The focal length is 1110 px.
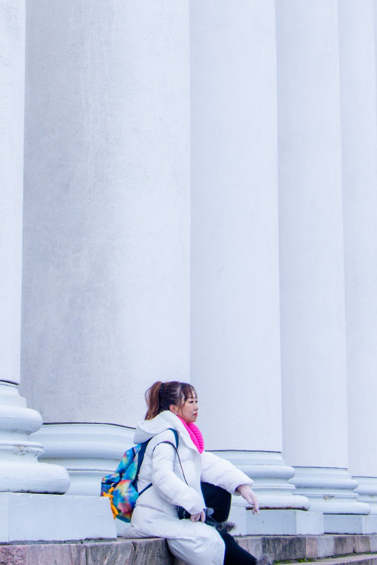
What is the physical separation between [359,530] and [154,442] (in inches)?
686

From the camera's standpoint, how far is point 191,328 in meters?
21.8

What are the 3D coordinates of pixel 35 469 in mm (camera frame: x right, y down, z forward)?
(-1628, 1987, 11914)

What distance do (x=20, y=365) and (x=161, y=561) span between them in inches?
167

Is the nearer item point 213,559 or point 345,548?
point 213,559

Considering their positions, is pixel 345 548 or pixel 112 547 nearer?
pixel 112 547

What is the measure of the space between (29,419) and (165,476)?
2.56 m

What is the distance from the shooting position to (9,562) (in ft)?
34.0

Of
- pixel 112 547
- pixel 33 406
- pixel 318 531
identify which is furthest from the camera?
pixel 318 531

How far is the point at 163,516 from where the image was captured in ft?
46.4

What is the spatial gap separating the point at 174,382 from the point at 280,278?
14763 mm

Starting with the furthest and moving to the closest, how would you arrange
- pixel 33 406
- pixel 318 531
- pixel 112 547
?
pixel 318 531
pixel 33 406
pixel 112 547

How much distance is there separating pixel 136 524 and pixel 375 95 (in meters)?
29.5

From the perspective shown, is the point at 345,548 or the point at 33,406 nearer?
the point at 33,406

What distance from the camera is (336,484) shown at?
29.4m

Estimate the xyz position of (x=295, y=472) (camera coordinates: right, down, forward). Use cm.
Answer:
(253, 450, 2634)

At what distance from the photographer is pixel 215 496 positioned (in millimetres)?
15646

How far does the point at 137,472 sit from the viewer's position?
14.6m

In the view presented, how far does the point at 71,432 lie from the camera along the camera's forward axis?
52.7 feet

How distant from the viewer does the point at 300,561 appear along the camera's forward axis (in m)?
21.8

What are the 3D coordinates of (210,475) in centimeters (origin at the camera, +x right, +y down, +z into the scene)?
(31, 267, 1549)

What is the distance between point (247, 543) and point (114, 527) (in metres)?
5.49

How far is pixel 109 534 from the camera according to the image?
13073 millimetres
